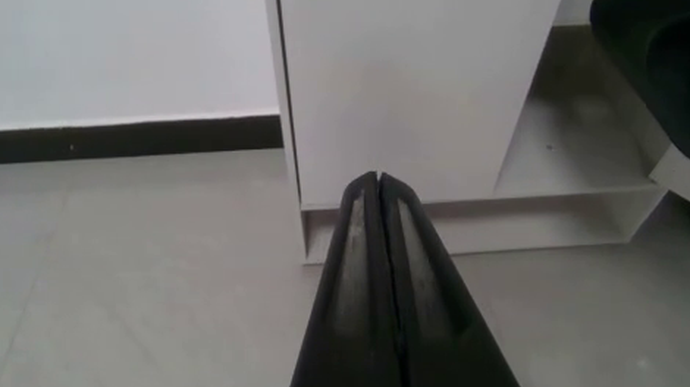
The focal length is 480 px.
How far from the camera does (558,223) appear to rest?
629mm

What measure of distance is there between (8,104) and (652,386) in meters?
0.870

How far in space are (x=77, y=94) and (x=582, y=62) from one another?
0.686 meters

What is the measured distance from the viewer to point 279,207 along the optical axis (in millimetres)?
659

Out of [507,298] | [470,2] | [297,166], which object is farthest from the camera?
[507,298]

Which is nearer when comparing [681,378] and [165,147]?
[681,378]

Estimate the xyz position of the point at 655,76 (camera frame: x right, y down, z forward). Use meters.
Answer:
(0.203, -0.076, 0.315)

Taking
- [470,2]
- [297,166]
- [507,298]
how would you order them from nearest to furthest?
[470,2] < [297,166] < [507,298]

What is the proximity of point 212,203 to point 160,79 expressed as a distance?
0.177m

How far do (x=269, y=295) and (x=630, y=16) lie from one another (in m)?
0.454

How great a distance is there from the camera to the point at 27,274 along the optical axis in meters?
0.589

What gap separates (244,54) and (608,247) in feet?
1.784

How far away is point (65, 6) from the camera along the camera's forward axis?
0.555 m

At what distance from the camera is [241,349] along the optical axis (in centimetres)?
53.6

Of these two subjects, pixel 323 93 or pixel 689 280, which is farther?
pixel 689 280

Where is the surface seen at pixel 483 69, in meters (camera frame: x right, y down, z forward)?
(0.114, -0.102, 0.399)

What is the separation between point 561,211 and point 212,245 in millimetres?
460

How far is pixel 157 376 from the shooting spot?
0.515 meters

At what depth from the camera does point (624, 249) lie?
63.4cm

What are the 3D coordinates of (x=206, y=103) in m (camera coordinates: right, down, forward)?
(-0.195, -0.125, 0.666)

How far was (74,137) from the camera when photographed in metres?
0.672

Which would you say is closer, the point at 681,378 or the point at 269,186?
the point at 681,378

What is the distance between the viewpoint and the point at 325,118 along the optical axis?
422 mm
